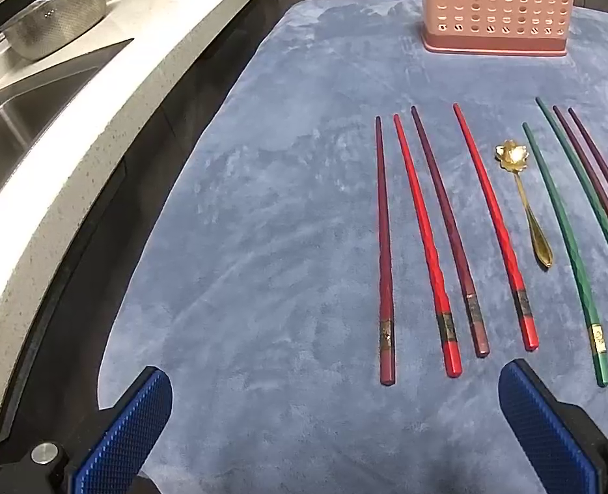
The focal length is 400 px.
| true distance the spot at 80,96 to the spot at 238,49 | 11.5 in |
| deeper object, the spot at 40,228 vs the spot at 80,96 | The spot at 80,96 |
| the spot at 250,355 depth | 9.8 in |
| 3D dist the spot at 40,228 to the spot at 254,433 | 8.9 in |
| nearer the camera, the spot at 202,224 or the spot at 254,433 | The spot at 254,433 |
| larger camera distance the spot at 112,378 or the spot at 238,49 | The spot at 238,49 |
